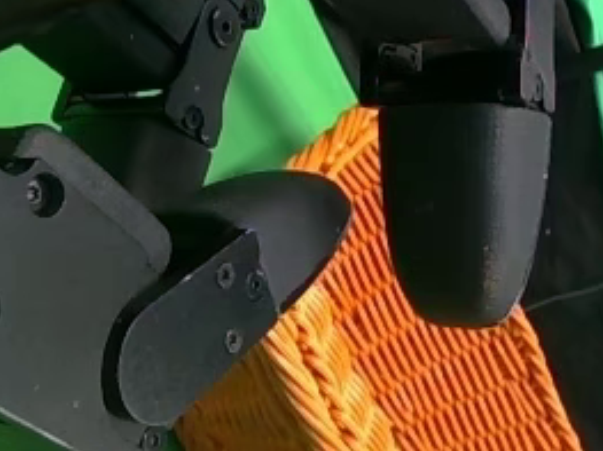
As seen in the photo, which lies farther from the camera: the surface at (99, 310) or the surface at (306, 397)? The surface at (306, 397)
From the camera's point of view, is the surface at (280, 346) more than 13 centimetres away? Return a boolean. True
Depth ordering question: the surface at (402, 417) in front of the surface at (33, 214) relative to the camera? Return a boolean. False
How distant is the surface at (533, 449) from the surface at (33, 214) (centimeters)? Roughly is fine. 42 centimetres
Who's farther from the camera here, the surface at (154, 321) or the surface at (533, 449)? The surface at (533, 449)
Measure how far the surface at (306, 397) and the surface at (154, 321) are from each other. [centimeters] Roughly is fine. 18 centimetres
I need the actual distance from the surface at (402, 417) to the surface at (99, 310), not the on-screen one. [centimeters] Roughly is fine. 38 centimetres
